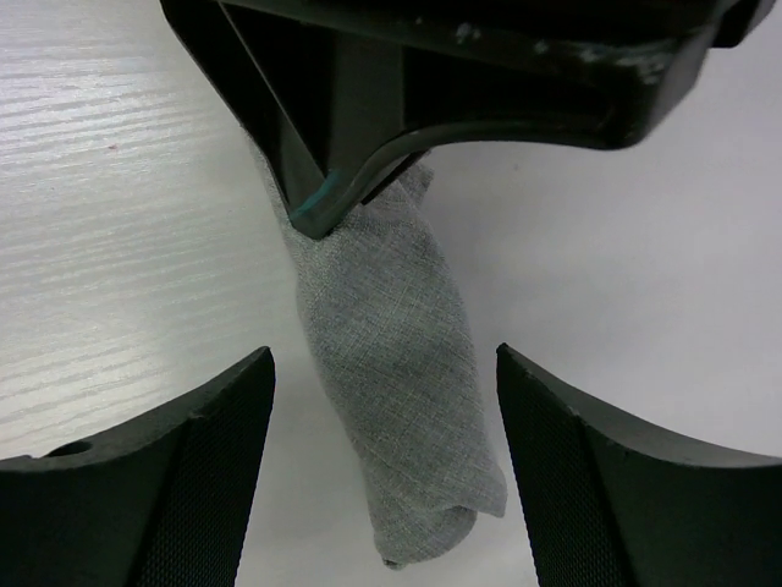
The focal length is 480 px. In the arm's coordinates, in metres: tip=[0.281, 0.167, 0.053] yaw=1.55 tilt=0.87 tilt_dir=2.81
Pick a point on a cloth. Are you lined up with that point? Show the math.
Cloth: pixel (384, 321)
Going straight down, the gripper lands at: (373, 356)
Error right in the picture: about 0.004 m
Error up in the picture: about 0.011 m
Picture right, in the arm's axes = (cos(yaw), sin(yaw)) = (cos(1.55), sin(1.55)) = (0.021, 1.000)
Picture up, in the arm's axes = (-sin(yaw), cos(yaw)) = (-1.000, 0.021)
Move = error right * picture right + error up * picture up = 0.004 * (0.021, 1.000) + 0.011 * (-1.000, 0.021) = (-0.011, 0.004) m
Goal = tip + move = (0.281, 0.167) + (-0.011, 0.004) = (0.270, 0.171) m
Distance to move = sqrt((-0.011)^2 + 0.004^2) = 0.012 m
Lined up (within 0.02 m)? 0.012 < 0.02, so yes
